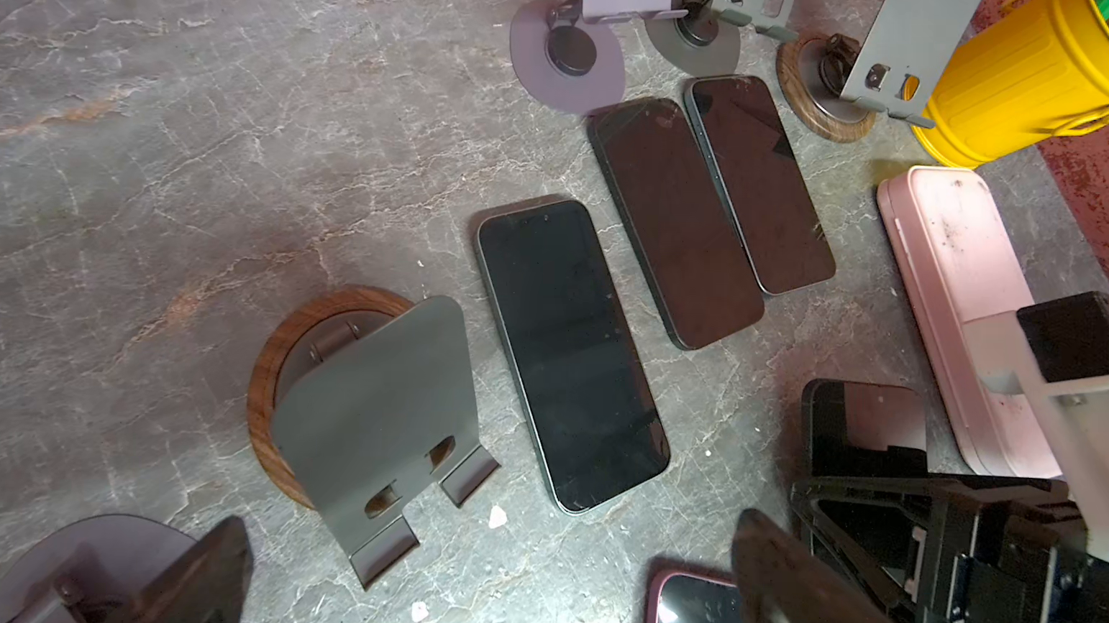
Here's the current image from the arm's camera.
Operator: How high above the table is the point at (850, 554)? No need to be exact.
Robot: 0.04 metres
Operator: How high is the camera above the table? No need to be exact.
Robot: 0.24 metres
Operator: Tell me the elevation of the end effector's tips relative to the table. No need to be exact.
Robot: 0.14 metres
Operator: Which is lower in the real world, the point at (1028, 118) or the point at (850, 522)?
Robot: The point at (850, 522)
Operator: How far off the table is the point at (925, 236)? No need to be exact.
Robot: 0.03 metres
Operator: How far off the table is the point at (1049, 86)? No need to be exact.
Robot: 0.08 metres
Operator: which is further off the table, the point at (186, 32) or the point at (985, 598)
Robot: The point at (985, 598)
